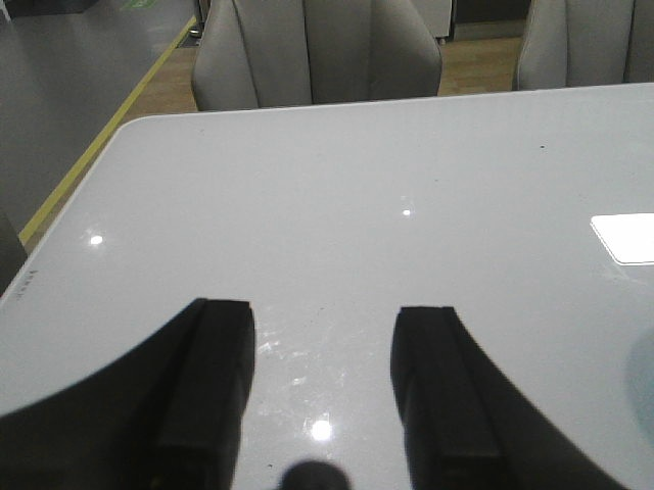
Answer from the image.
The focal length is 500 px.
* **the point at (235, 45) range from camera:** 997 mm.
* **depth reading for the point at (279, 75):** 1054 mm.
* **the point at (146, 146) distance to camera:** 757 mm.
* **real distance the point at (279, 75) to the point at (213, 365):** 1022 mm.
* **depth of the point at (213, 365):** 92 mm.
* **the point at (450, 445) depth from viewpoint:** 73 mm.
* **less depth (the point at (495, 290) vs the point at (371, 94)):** The point at (495, 290).
